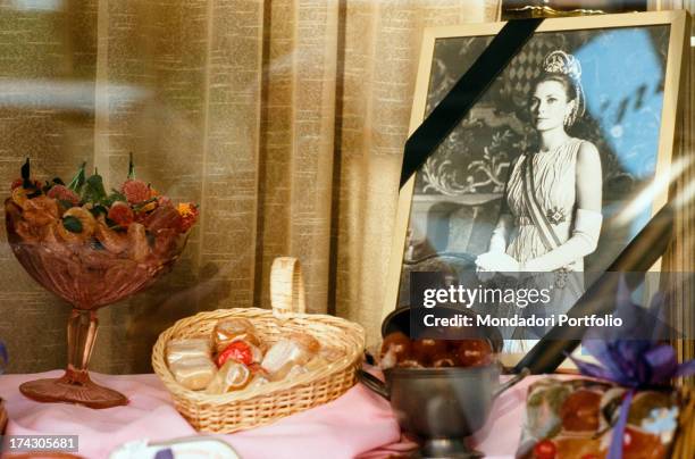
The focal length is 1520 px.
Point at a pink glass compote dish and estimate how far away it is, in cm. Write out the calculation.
Pixel: (91, 260)
Opposite edges: (68, 401), (100, 178)
Size in pixels = √((100 - 68)² + (401 - 178)²) = 225 px
Real size ≈ 24.1 cm
Depth = focal length × real size / size in pixels = 1520 × 24.1 / 225 = 162.8 cm
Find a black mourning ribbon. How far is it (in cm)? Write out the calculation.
Pixel: (466, 93)
Opposite edges: (401, 186), (533, 18)
Size in pixels = √((533 - 401)² + (186 - 18)²) = 214 px
Real size ≈ 24.5 cm
Depth = focal length × real size / size in pixels = 1520 × 24.5 / 214 = 174.0 cm
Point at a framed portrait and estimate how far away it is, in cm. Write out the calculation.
Pixel: (546, 134)
Opposite edges: (383, 311), (686, 25)
Size in pixels = √((686 - 383)² + (311 - 25)²) = 417 px
Real size ≈ 46.0 cm
Depth = focal length × real size / size in pixels = 1520 × 46.0 / 417 = 167.7 cm
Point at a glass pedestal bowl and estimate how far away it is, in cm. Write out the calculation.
Pixel: (84, 294)
Opposite edges: (75, 401), (91, 240)
Size in pixels = √((91 - 75)² + (401 - 240)²) = 162 px
Real size ≈ 17.4 cm
Depth = focal length × real size / size in pixels = 1520 × 17.4 / 162 = 163.3 cm
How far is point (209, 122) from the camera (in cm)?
185.7
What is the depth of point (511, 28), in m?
1.740
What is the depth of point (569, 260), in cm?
164.8
